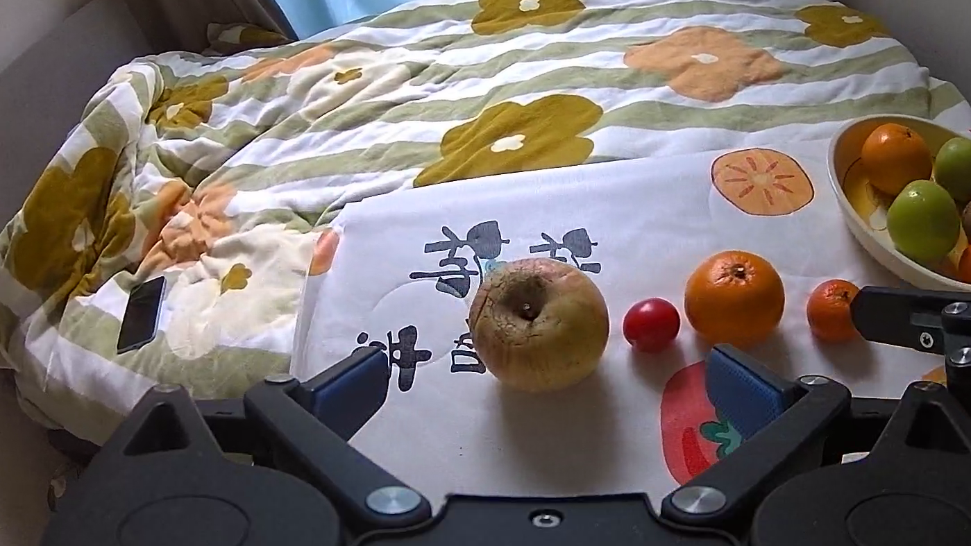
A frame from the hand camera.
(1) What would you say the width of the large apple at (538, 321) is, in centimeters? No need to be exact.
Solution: 7 cm
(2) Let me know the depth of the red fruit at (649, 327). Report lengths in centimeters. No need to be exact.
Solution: 28 cm
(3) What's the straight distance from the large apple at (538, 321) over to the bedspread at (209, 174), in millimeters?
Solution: 917 mm
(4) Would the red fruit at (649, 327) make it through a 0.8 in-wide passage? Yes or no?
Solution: no
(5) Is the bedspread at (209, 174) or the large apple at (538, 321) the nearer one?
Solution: the large apple
